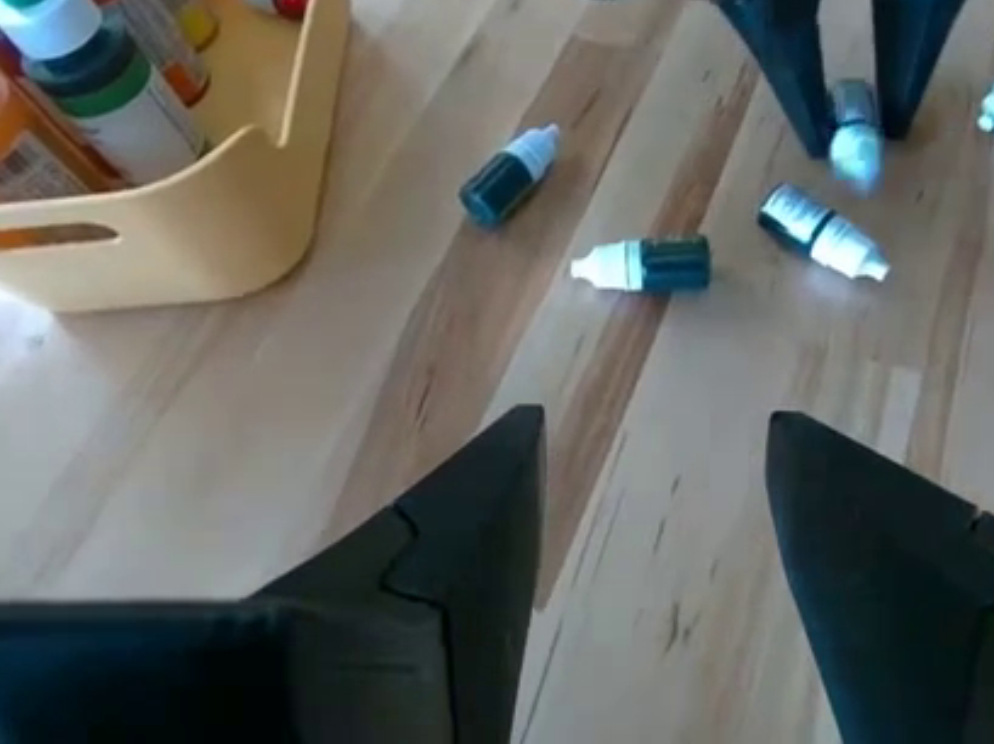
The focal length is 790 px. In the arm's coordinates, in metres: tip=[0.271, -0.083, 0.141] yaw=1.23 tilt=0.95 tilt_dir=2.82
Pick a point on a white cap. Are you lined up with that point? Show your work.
White cap: at (49, 27)
Going straight down, the gripper lands at: (649, 660)
Offset right in the image ≈ -0.185 m
Offset up in the image ≈ 0.170 m
Image right, in the arm's axes = (cos(yaw), sin(yaw)) = (cos(1.23), sin(1.23)) = (0.334, 0.942)
Image up, in the arm's axes = (-sin(yaw), cos(yaw)) = (-0.942, 0.334)
Move = offset right × image right + offset up × image up = -0.185 × (0.334, 0.942) + 0.170 × (-0.942, 0.334) = (-0.222, -0.117) m
Goal = tip + move = (0.271, -0.083) + (-0.222, -0.117) = (0.049, -0.200) m
Length of the move = √((-0.222)² + (-0.117)²) = 0.251 m
Lined up (within 0.02 m)? 0.251 ≥ 0.02, so no
